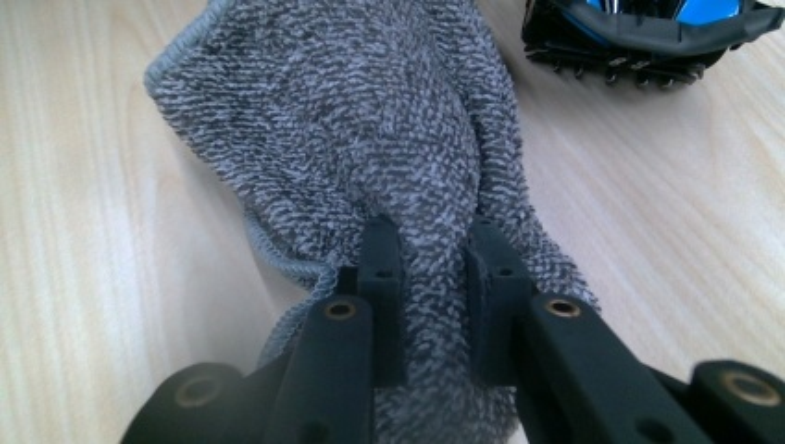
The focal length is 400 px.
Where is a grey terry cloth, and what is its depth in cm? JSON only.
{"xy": [336, 98], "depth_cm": 9.9}
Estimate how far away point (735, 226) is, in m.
0.128
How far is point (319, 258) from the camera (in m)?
0.093
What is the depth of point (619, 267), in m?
0.125
